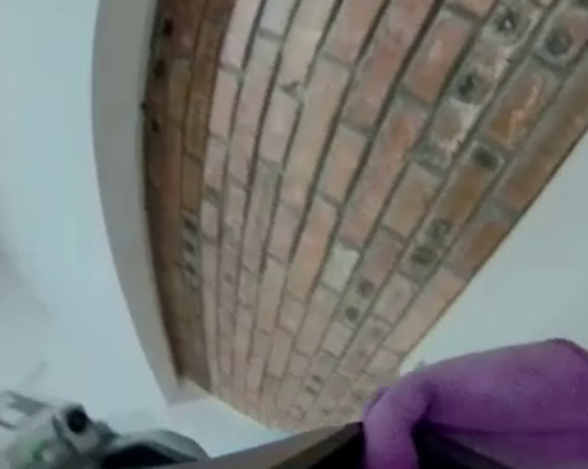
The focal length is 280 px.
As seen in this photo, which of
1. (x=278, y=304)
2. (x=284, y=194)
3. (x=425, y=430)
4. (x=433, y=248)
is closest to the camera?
(x=425, y=430)

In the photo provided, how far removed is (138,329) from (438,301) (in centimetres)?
83.1

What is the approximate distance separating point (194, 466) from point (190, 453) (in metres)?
0.116

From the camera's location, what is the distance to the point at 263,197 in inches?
21.34

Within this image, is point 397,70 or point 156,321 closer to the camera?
point 397,70

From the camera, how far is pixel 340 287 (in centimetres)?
53.7

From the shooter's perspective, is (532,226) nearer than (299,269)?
Yes

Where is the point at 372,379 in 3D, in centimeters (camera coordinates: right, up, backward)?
(17.8, -35.4, -61.1)

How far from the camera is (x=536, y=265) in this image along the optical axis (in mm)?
228

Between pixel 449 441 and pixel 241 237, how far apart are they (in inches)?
22.80

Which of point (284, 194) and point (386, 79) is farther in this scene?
point (284, 194)

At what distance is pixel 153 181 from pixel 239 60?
365mm

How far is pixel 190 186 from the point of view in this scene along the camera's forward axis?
0.632 metres

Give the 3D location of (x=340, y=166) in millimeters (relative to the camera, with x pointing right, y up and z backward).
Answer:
(69, 107, -438)

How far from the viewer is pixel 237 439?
3.431 ft

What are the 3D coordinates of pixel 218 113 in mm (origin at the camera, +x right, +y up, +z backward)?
(-138, 214, -516)

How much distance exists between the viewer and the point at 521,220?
0.310 metres

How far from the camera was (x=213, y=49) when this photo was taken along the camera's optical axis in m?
0.470

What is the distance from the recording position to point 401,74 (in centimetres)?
34.0

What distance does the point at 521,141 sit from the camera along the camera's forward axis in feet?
0.928

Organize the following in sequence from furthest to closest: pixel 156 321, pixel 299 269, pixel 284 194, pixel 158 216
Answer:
pixel 156 321
pixel 158 216
pixel 299 269
pixel 284 194

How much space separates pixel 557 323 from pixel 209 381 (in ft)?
4.047

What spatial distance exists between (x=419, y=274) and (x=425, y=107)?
262 mm
